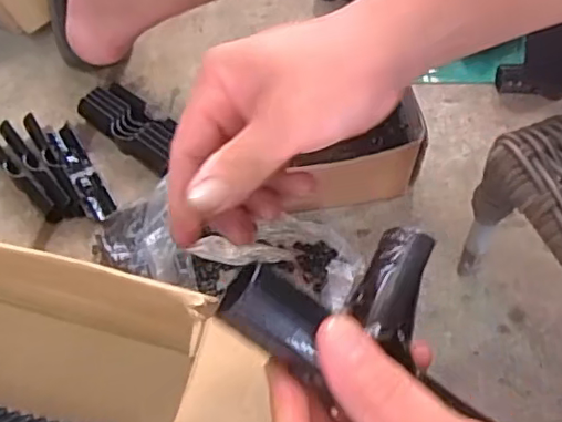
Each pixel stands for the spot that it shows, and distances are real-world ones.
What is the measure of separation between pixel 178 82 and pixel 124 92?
0.235 ft

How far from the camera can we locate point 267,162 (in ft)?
1.015

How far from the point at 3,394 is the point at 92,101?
1.042ft

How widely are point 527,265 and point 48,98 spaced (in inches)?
22.04

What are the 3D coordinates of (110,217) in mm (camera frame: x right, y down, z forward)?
(-174, 7, 667)

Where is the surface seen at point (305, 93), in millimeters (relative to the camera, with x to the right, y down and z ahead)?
(12, -54, 303)

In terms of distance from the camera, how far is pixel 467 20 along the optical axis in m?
0.321

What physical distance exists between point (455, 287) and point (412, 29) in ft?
1.238

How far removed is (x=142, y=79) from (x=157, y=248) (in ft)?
0.872

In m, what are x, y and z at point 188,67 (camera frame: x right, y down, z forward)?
(-0.109, -0.170, 0.773)

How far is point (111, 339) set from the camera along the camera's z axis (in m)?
0.618

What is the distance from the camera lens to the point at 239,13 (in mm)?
815

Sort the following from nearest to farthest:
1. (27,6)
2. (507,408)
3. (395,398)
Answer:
(395,398)
(507,408)
(27,6)

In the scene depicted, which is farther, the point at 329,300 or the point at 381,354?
the point at 329,300

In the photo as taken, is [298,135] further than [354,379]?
Yes

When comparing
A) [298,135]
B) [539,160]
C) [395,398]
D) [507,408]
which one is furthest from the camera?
[507,408]

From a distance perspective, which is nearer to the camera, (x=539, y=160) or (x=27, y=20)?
(x=539, y=160)

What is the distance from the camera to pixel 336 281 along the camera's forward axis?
618mm

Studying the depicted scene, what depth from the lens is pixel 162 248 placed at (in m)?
0.598

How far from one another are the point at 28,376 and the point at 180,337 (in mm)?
145

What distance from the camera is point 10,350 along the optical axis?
2.016ft

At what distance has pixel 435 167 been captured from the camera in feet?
2.279

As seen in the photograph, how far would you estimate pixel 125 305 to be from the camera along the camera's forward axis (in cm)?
57.1
